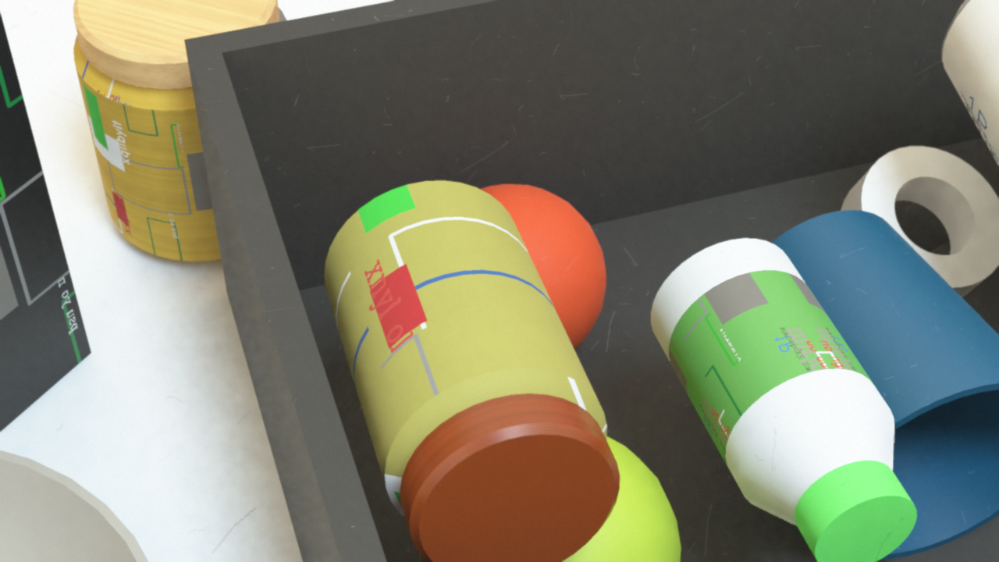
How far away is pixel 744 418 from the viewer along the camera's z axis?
45.4 centimetres

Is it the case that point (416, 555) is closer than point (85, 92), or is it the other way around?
point (416, 555)

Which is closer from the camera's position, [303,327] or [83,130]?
[303,327]

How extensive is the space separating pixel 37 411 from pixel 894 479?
0.304m

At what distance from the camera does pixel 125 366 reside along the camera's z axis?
23.41 inches

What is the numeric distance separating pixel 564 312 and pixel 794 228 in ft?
0.267

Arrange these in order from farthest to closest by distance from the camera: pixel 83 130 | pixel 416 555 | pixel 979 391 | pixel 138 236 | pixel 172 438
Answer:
1. pixel 83 130
2. pixel 138 236
3. pixel 172 438
4. pixel 416 555
5. pixel 979 391

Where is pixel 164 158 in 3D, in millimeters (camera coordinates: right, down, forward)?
(-120, -44, 585)

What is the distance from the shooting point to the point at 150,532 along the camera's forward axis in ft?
1.786

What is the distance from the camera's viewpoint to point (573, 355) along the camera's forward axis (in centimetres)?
43.5

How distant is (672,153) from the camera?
2.060 ft

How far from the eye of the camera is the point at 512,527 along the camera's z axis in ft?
1.368

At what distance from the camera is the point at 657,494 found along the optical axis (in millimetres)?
476

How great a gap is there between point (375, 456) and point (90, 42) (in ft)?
0.569

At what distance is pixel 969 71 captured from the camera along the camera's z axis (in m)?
0.524

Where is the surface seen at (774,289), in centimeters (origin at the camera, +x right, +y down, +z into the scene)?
(8.0, 0.2, 47.8)

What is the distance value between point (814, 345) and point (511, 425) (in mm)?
107
